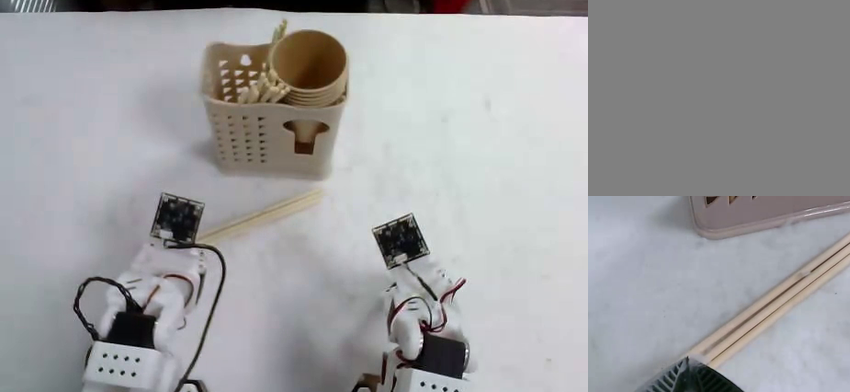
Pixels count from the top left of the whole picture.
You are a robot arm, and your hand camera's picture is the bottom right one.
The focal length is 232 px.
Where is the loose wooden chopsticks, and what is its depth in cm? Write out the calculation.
Pixel: (779, 299)
Edges: (773, 288), (788, 309)
Size in the image = √((788 − 773)² + (309 − 288)²) = 26 px
Actual size ≈ 1.7 cm
Depth = focal length × actual size / size in the image = 232 × 1.7 / 26 = 15.2 cm
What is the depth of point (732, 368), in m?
0.14
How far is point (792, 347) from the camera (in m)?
0.14
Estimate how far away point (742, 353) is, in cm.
14.3
